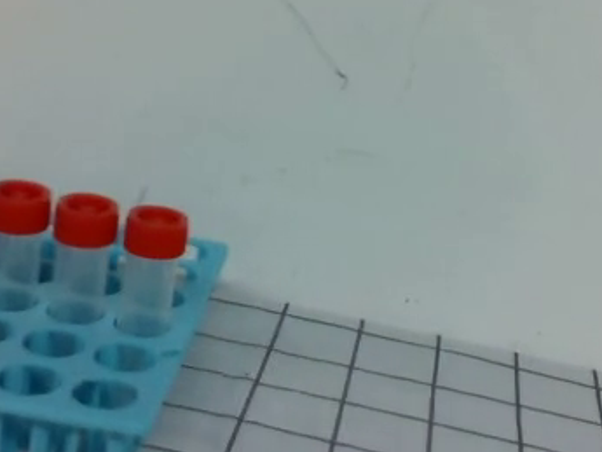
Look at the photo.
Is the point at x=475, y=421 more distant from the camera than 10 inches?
Yes
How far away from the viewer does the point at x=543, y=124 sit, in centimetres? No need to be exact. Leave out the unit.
62
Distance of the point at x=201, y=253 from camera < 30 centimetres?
No
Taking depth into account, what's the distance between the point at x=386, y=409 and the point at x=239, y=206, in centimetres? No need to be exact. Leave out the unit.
16
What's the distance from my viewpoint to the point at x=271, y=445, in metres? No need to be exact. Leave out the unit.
0.54
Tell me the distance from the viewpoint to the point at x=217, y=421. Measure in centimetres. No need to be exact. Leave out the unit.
55
